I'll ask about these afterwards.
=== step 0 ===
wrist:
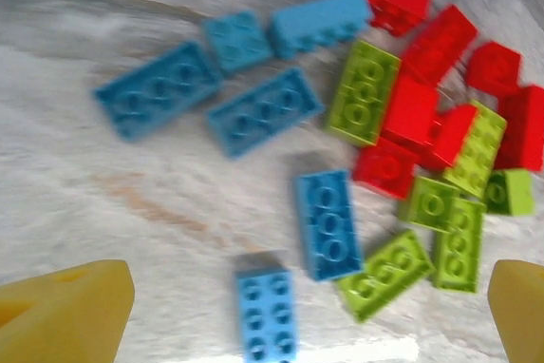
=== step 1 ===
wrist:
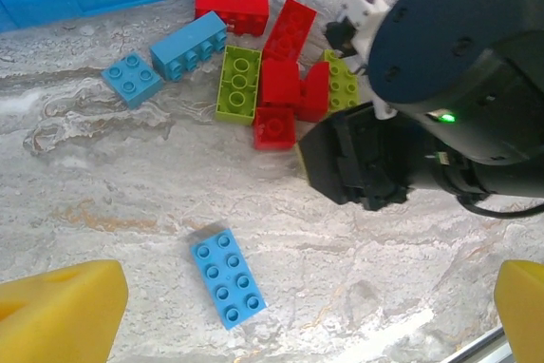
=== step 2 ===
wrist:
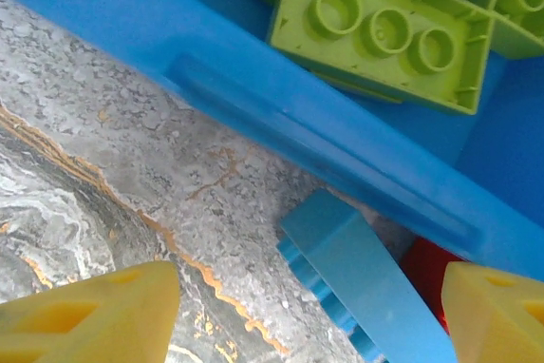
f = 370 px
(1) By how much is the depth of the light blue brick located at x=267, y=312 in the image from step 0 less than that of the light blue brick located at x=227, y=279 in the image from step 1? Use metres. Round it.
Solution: 0.06 m
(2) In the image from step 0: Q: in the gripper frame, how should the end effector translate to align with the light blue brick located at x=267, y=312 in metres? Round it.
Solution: left 0.02 m; down 0.11 m
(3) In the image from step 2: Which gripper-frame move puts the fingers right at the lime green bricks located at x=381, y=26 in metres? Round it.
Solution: right 0.02 m; up 0.06 m; forward 0.04 m
